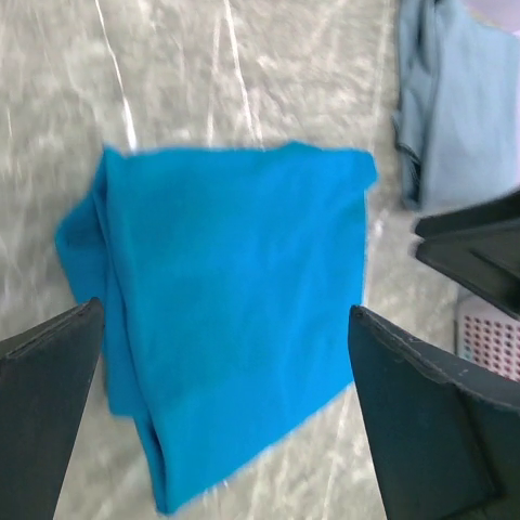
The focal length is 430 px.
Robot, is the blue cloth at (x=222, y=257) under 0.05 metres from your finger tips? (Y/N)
N.
